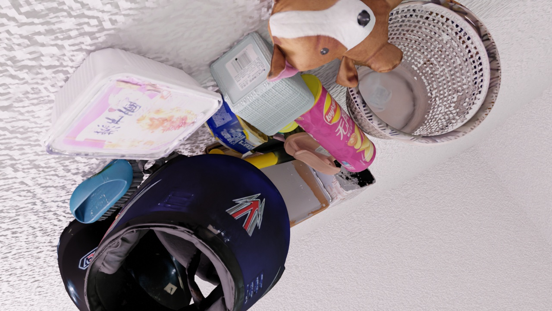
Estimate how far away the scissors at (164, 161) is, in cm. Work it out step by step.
Opposite edges: (139, 168), (187, 156)
True size parallel to the image plane ≈ 8.0 cm
Size in pixels = √((187 - 139)² + (168 - 156)²) = 49 px
Focal length ≈ 400 px
Distance from the camera = focal length · true size / size in pixels = 400 · 8.0 / 49 = 65.3 cm
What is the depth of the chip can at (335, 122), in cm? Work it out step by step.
Opposite edges: (301, 75), (372, 161)
True size parallel to the image plane ≈ 18.4 cm
Size in pixels = √((372 - 301)² + (161 - 75)²) = 112 px
Distance from the camera = focal length · true size / size in pixels = 400 · 18.4 / 112 = 65.7 cm
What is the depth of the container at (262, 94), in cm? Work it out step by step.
Opposite edges: (229, 49), (289, 123)
True size parallel to the image plane ≈ 12.7 cm
Size in pixels = √((289 - 229)² + (123 - 49)²) = 95 px
Distance from the camera = focal length · true size / size in pixels = 400 · 12.7 / 95 = 53.5 cm
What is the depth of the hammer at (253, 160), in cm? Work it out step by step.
Opposite edges: (208, 153), (289, 155)
True size parallel to the image plane ≈ 15.9 cm
Size in pixels = √((289 - 208)² + (155 - 153)²) = 81 px
Distance from the camera = focal length · true size / size in pixels = 400 · 15.9 / 81 = 78.5 cm
